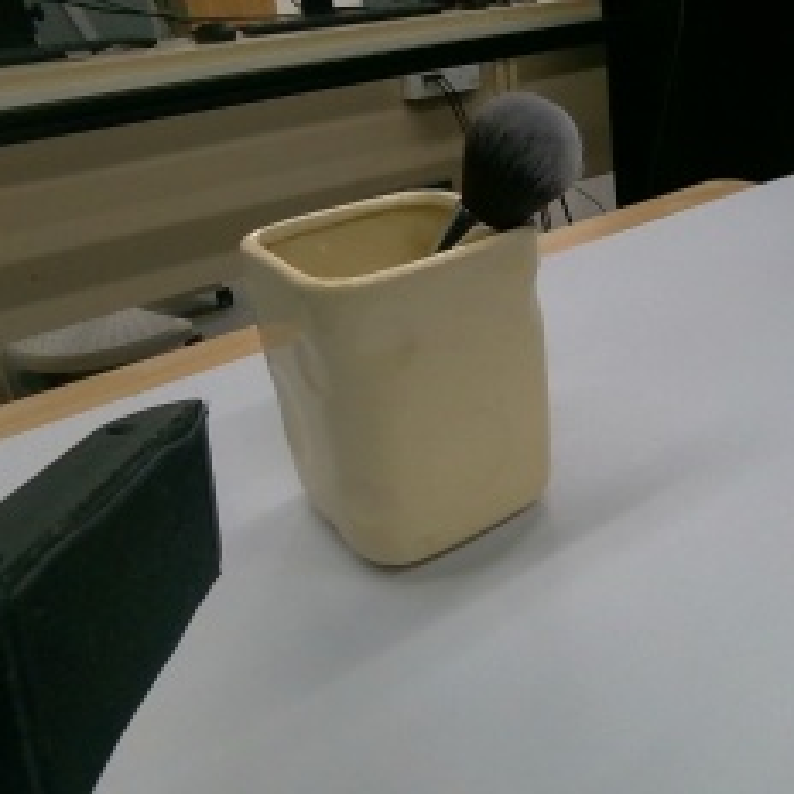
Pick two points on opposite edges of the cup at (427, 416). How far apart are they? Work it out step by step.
True span ≈ 13.2 cm
Endpoints: (379, 196), (457, 547)
Span in pixels = √((457 − 379)² + (547 − 196)²) = 360 px
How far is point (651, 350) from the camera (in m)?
0.391
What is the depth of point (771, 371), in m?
0.359
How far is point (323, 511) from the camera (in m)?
0.276
